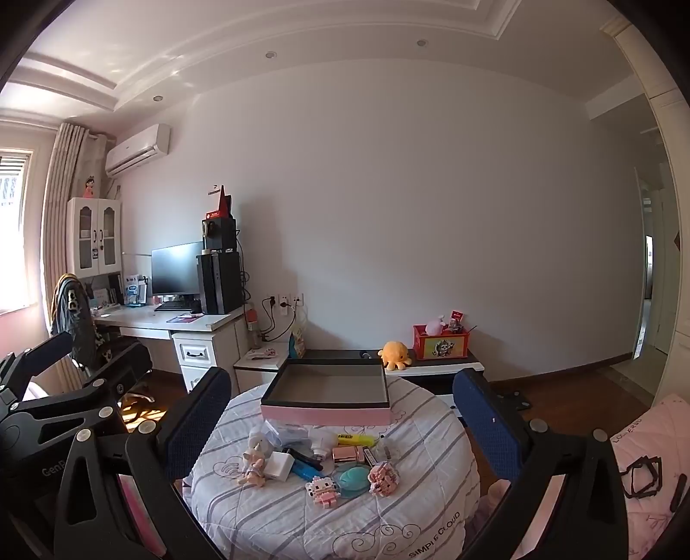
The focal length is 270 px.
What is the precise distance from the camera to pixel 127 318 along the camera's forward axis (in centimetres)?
141.9

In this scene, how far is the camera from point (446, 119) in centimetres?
144.6

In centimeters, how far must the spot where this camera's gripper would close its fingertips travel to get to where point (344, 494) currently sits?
33.0

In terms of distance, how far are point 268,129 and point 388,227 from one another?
1104mm

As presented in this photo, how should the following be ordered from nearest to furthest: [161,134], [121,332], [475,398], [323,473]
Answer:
[475,398] < [323,473] < [121,332] < [161,134]

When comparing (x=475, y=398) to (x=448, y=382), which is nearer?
(x=475, y=398)

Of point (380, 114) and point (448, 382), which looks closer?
point (448, 382)

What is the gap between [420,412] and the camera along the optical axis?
535 mm

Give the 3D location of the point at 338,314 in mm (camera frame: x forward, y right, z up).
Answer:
(1719, -10, -126)

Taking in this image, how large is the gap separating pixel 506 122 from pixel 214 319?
7.937 ft

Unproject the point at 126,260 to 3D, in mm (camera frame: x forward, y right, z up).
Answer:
(1856, -1979, 318)

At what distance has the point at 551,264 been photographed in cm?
151.1

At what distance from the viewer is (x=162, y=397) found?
1.663 meters

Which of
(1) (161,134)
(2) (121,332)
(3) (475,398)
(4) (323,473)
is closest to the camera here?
(3) (475,398)

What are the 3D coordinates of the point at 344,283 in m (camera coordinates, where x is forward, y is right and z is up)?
(1.685, 0.026, 0.073)

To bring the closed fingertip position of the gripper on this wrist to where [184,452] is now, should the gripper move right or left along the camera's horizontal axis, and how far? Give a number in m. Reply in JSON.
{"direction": "left", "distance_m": 0.053}

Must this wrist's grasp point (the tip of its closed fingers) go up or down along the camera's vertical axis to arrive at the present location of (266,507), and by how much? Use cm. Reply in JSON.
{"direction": "down", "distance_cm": 28.3}

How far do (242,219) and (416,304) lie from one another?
1293 millimetres

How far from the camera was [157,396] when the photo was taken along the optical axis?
1667 mm

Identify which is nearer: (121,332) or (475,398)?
(475,398)

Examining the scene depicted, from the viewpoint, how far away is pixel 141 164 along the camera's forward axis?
168.4 cm

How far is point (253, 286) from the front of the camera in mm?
1747

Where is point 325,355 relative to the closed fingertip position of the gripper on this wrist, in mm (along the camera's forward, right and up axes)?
(1532, -96, -347)

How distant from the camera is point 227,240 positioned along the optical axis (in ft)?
4.966

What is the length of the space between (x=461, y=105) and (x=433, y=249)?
44.43 inches

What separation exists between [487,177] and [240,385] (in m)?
2.099

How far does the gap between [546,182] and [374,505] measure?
2206mm
